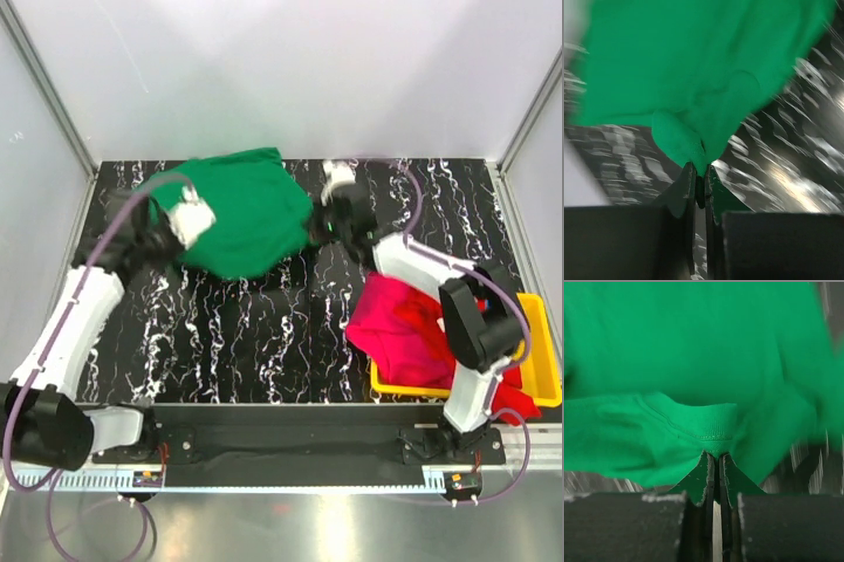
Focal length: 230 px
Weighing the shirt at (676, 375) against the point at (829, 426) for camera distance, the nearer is the point at (829, 426).
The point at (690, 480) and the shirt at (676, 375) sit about 10.0 inches from each other.
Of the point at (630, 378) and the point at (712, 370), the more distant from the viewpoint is the point at (630, 378).
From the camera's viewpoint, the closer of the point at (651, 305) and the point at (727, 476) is the point at (727, 476).
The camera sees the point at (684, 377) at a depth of 12.6 inches.
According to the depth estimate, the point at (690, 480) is 3.6 inches from the camera.
